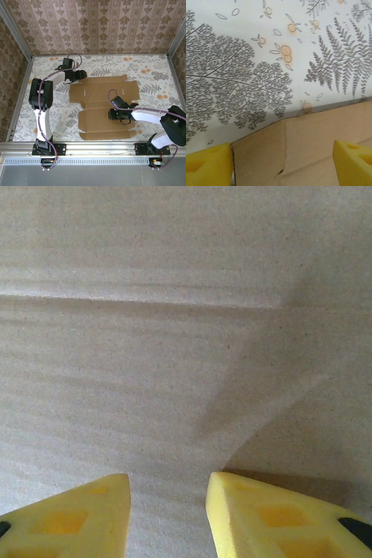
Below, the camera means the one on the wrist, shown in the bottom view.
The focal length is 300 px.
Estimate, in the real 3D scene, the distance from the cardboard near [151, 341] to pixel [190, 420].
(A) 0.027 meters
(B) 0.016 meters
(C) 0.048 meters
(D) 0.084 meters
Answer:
(A) 0.027 meters
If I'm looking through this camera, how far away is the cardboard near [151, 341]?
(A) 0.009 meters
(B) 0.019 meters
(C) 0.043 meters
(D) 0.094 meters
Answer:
(D) 0.094 meters
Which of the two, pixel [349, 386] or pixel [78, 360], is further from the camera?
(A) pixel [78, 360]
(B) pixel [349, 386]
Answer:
(A) pixel [78, 360]
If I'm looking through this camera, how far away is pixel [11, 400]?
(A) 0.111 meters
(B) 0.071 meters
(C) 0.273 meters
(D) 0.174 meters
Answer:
(A) 0.111 meters
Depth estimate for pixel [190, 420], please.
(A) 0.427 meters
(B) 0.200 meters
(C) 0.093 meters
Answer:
(C) 0.093 meters
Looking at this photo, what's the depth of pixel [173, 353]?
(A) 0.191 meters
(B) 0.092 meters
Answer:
(B) 0.092 meters
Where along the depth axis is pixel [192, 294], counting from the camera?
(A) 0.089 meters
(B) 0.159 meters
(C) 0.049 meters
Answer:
(A) 0.089 meters
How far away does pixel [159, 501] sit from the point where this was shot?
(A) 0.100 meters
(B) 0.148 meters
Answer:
(A) 0.100 meters
